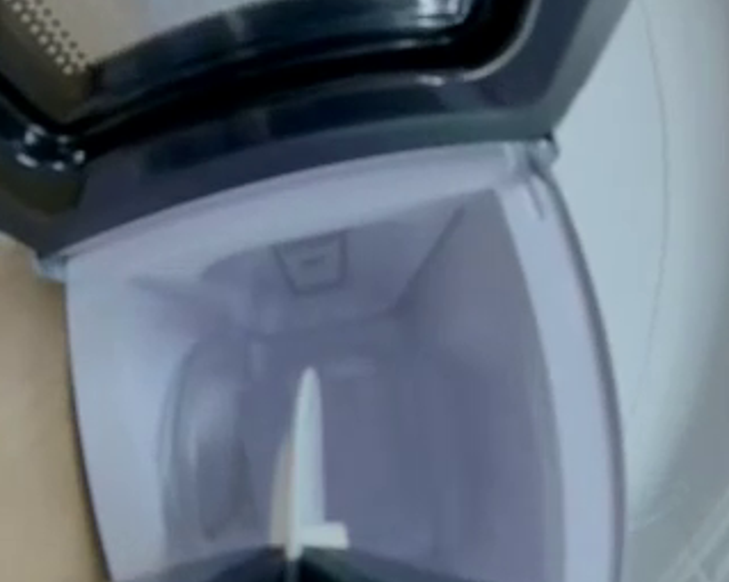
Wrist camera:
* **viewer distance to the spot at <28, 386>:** 10.2 cm
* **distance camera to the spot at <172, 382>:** 15.5 cm
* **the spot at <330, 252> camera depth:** 27.0 cm
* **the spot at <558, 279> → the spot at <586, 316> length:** 2.0 cm
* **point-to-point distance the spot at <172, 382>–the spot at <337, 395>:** 24.5 cm
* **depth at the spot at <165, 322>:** 16.4 cm
